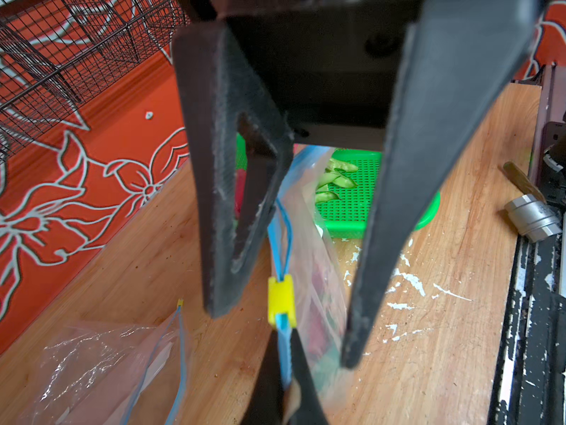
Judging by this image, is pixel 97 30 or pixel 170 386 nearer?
pixel 170 386

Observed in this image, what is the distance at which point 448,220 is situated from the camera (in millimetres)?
423

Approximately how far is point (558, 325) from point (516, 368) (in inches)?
3.29

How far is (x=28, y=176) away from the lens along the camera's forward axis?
410 millimetres

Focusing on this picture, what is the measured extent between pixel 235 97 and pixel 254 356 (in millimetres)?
386

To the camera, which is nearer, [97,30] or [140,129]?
[97,30]

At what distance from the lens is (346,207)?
46.4 cm

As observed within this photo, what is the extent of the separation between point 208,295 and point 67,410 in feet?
1.67

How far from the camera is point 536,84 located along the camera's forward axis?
583 millimetres

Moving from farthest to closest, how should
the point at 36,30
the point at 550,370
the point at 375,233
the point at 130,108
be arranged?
the point at 130,108
the point at 36,30
the point at 550,370
the point at 375,233

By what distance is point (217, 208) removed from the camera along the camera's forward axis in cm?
7.5

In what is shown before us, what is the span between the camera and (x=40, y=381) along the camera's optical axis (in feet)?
1.36

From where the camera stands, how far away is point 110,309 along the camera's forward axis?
0.46 m

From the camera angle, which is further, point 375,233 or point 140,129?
point 140,129

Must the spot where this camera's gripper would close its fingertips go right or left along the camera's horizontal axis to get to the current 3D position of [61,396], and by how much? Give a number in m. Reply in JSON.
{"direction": "left", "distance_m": 0.364}

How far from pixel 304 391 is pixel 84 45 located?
595 mm

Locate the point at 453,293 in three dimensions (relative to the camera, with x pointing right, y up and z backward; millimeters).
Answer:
(258, -114, -364)

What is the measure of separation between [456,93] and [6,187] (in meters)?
0.60

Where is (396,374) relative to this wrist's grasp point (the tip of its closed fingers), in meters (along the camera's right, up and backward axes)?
(0.153, -0.156, -0.231)

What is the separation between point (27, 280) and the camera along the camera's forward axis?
45.7cm

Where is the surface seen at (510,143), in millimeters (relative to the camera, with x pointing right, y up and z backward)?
(461, 130, -480)

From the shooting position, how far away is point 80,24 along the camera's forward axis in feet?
1.29

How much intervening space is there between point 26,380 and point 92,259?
211 millimetres

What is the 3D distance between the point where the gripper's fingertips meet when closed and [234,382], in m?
0.33

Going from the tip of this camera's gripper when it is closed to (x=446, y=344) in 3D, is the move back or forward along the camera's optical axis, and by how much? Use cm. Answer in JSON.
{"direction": "forward", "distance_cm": 23.8}

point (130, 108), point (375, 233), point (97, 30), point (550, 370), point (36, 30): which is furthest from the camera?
point (130, 108)

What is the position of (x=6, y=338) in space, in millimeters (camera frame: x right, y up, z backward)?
(-530, -226, -460)
